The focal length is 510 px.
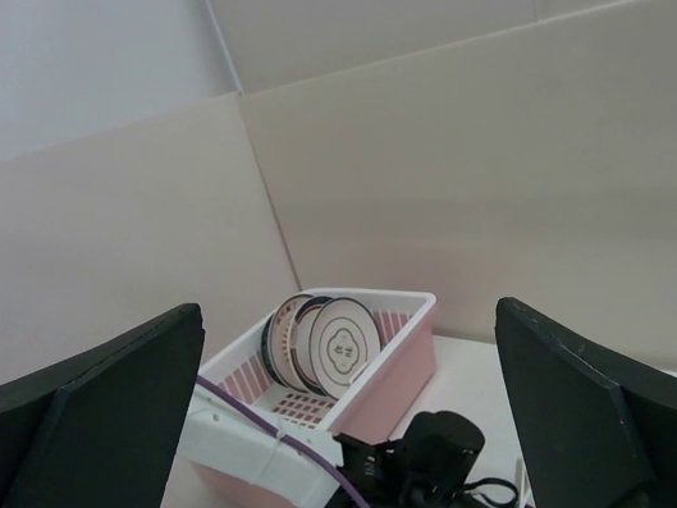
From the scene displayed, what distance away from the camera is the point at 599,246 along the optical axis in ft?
2.443

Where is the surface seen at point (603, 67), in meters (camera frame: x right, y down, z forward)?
(0.347, -0.245, 0.636)

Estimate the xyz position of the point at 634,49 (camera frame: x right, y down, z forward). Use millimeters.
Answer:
(371, -257, 606)

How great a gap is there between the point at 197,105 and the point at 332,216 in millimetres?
351

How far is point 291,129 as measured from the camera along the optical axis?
103.7 centimetres

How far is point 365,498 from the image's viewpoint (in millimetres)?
480

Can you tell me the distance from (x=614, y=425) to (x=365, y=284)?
1.032m

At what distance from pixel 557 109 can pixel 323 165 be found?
1.556 ft

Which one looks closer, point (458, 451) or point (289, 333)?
point (458, 451)

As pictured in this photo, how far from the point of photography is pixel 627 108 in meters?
0.639

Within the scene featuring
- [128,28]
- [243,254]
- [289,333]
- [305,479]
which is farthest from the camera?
[243,254]

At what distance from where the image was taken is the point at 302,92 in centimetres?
97.4

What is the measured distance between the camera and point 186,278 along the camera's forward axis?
3.363 feet

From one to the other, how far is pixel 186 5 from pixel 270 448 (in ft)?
3.034

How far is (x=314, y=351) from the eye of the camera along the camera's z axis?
83.4cm

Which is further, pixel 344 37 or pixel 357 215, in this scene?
pixel 357 215

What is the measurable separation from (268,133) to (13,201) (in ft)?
1.593

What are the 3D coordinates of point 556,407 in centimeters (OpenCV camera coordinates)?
(4.4, 3.1, 10.0)

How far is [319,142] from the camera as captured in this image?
3.291 feet

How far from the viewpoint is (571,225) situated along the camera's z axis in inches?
29.83

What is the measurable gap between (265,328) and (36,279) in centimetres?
37.7

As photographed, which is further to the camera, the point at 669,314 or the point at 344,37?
the point at 344,37

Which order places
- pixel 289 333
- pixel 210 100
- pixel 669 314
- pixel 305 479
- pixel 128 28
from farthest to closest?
pixel 210 100
pixel 128 28
pixel 289 333
pixel 669 314
pixel 305 479
